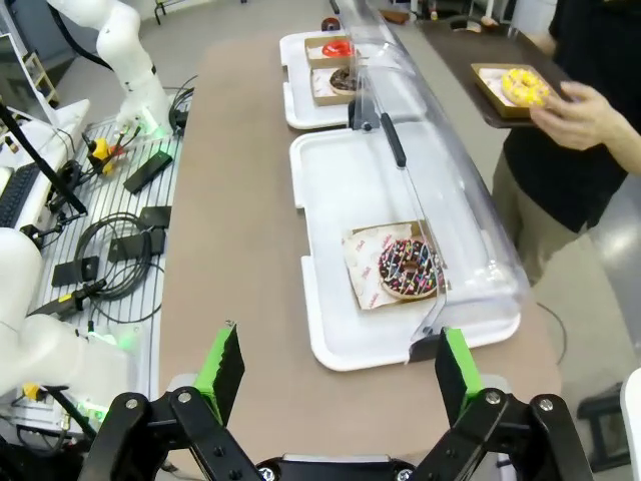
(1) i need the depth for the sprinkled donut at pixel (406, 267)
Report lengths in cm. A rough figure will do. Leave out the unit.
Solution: 52
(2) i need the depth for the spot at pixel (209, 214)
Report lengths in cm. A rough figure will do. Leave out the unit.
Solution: 64
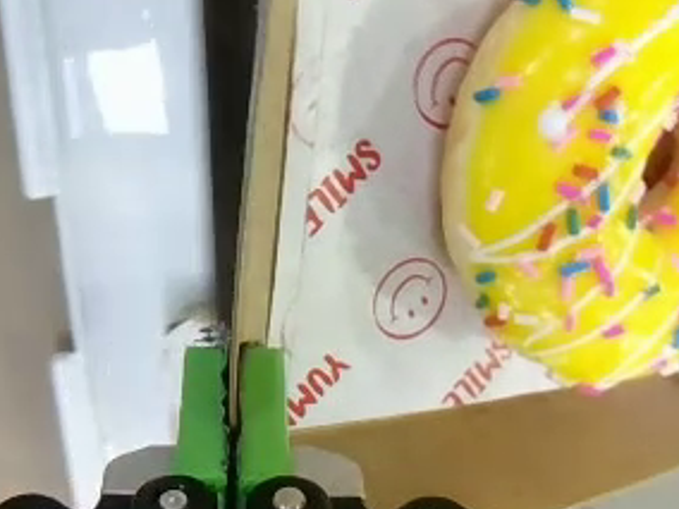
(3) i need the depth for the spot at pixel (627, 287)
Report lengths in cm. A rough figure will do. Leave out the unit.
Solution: 17
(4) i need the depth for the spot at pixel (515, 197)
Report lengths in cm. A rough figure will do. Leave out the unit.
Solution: 15
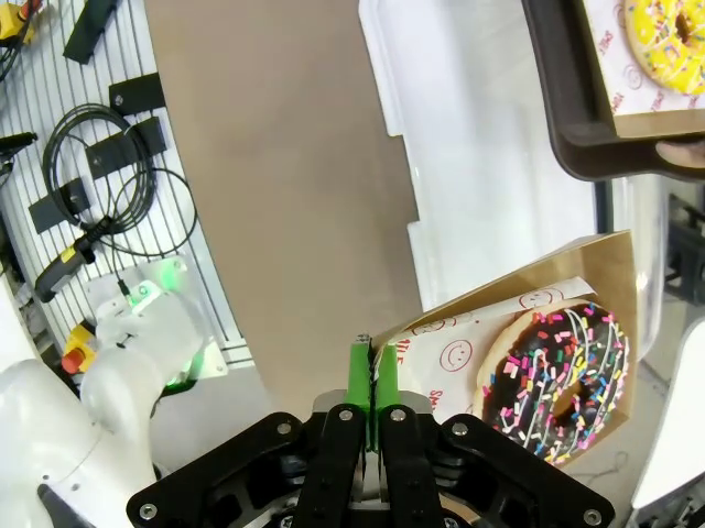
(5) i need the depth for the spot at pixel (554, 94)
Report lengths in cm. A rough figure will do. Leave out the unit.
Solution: 22
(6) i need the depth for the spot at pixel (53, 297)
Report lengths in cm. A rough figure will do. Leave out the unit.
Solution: 65
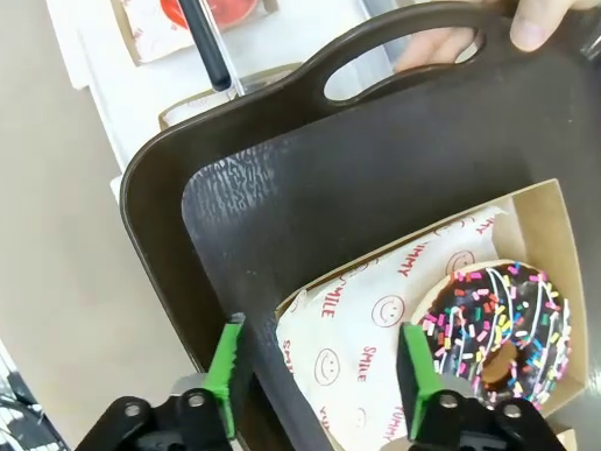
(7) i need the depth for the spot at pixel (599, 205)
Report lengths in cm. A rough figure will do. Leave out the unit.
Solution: 24
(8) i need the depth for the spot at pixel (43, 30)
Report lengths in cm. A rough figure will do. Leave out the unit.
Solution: 37
